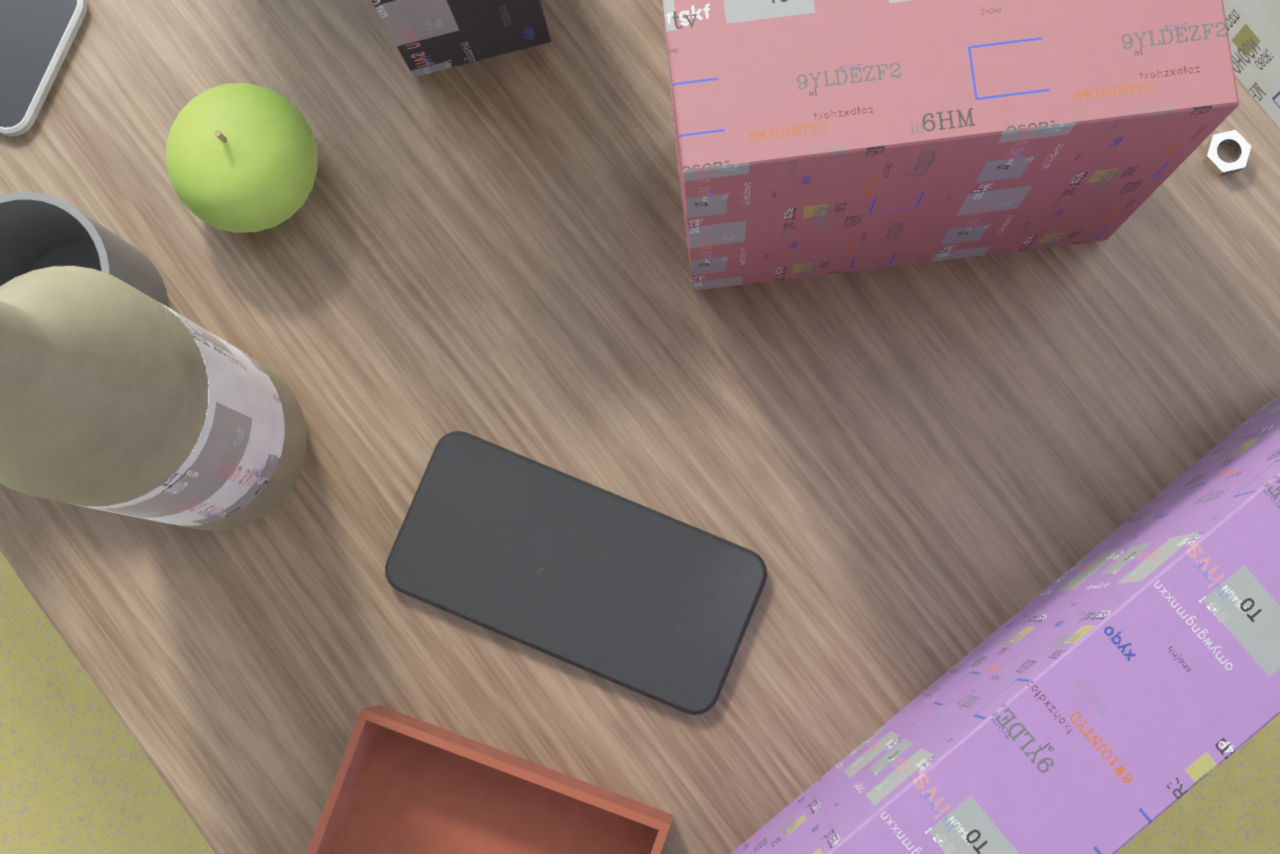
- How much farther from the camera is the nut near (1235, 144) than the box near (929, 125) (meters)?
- The nut near (1235, 144) is 0.192 m farther back.
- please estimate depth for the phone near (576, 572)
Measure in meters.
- It's roughly 0.756 m from the lens.
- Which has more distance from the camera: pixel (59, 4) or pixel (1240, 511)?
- Farther: pixel (59, 4)
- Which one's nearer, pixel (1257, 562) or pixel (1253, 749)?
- That would be pixel (1257, 562).
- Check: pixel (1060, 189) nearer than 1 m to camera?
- Yep.
